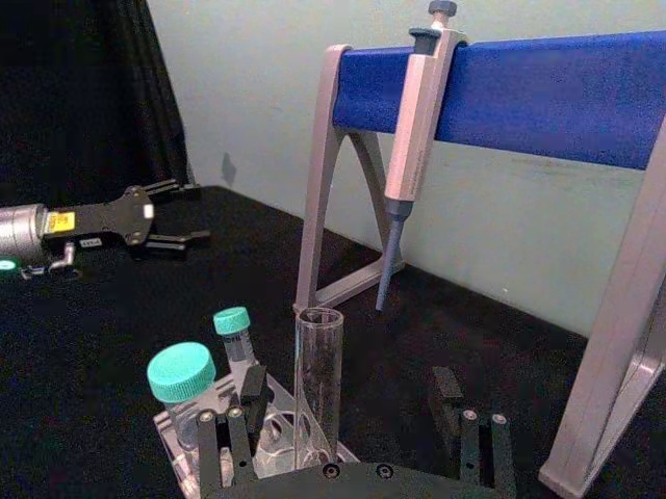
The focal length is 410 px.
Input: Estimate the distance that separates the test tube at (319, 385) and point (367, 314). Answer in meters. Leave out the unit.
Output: 0.314
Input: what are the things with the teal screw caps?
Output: plastic lab tubes
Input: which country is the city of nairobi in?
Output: nairobi is in kenya.
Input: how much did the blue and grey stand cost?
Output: can't tell from the photo
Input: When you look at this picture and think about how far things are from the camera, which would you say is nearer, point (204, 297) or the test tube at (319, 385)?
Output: test tube at (319, 385)
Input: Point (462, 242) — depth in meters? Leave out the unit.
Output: 0.483
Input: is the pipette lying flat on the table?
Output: no, it's hanging up
